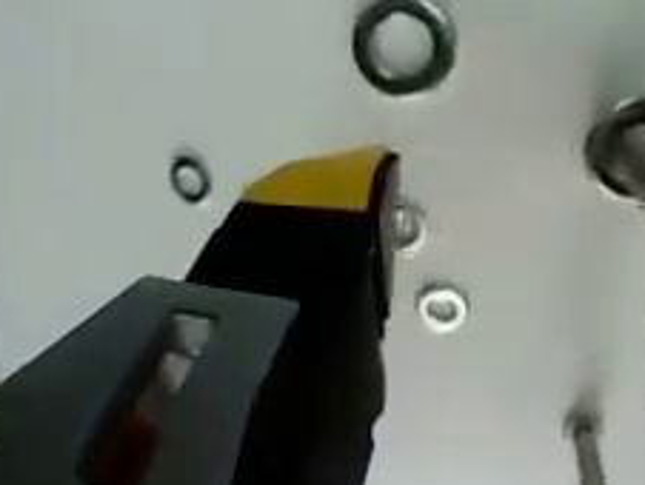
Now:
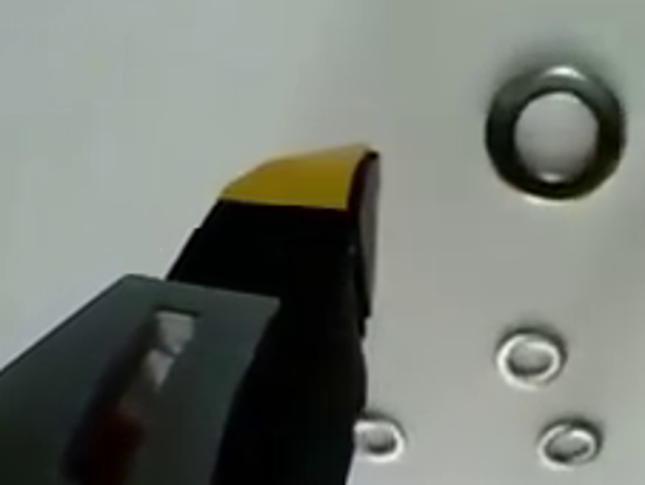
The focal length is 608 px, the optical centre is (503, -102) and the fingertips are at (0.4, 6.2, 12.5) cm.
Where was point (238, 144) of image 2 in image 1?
[228, 105]
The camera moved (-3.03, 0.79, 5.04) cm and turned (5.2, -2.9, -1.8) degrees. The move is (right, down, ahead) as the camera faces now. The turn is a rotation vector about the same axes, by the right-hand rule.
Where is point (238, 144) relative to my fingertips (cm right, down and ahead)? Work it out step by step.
Match in image 1: (228, 105)
Lens distortion: too large to triangulate
Depth ≈ 14.4 cm
Right of the camera ≈ -7.2 cm
Down from the camera ≈ 6.7 cm
From the fingertips = (right, down, depth) - fingertips = (-7.2, 6.7, 14.4) - (0.4, 6.2, 12.5) = (-7.6, 0.5, 1.9) cm
Between the fingers? no
